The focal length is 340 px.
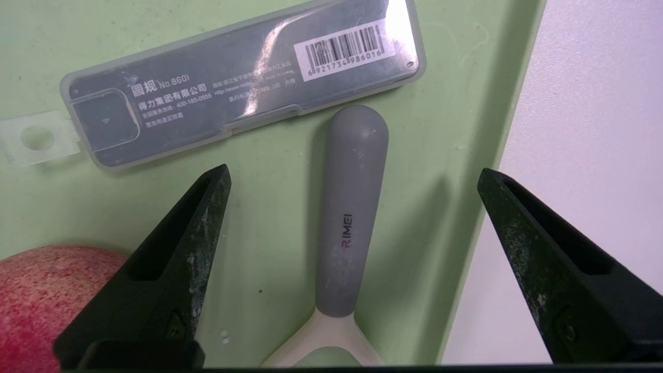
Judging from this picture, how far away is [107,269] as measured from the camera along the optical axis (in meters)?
0.113

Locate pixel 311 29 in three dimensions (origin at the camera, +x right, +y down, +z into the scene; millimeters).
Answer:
(-7, -55, 114)

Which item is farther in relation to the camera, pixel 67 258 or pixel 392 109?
pixel 392 109

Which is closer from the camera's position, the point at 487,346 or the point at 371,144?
the point at 371,144

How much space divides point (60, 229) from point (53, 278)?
50 millimetres

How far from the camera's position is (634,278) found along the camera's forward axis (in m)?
0.073

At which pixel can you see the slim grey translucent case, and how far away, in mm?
(244, 83), 117 mm

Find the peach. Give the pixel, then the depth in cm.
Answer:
(47, 300), 9.4 cm

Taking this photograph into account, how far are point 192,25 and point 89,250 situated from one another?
9.0cm

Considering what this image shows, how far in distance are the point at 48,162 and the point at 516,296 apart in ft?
0.707

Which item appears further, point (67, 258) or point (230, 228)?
point (230, 228)

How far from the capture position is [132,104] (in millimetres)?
117

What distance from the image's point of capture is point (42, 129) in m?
0.126

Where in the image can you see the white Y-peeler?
(350, 217)

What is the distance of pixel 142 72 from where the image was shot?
115 mm

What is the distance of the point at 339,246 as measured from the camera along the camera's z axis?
0.128 meters

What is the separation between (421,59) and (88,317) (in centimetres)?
12.0

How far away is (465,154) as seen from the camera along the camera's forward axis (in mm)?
143

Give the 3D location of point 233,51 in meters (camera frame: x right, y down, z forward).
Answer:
(-0.033, -0.047, 0.115)

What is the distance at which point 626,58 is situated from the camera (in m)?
0.139
